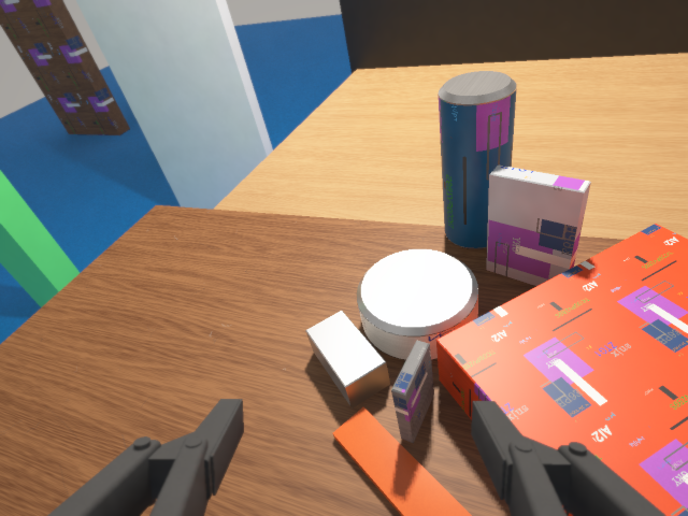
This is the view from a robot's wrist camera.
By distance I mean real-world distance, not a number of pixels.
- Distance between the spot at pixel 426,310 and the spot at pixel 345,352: 6 centimeters
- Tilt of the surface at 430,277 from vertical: 90°
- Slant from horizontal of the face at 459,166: 90°
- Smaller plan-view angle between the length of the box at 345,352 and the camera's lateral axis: 60°
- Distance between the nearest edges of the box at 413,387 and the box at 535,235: 12 centimeters
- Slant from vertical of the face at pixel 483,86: 90°
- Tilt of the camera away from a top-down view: 51°
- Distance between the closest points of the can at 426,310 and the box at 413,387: 2 centimeters
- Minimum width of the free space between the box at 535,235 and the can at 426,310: 3 centimeters
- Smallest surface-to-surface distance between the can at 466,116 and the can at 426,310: 4 centimeters
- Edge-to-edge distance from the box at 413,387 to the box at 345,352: 2 centimeters
